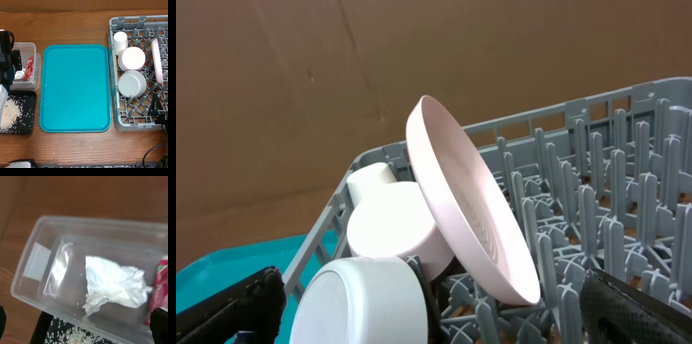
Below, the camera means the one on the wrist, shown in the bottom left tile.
<question>I'm aiming for the crumpled white tissue @ [116, 285]: left or right from here?</question>
<answer>Right, I think.</answer>
<question>Which way to the red wrapper @ [165, 285] from the tool tip, left or right?</question>
<answer>From what I can see, right.</answer>
<question>Along the direction of approach, how far does the red wrapper @ [165, 285] lie ahead of the tips?</question>
<answer>Looks like 158 mm.</answer>
<question>Work out how far the crumpled white tissue @ [116, 285] is from the camera's viewpoint.</question>
<answer>It's 297 mm away.</answer>
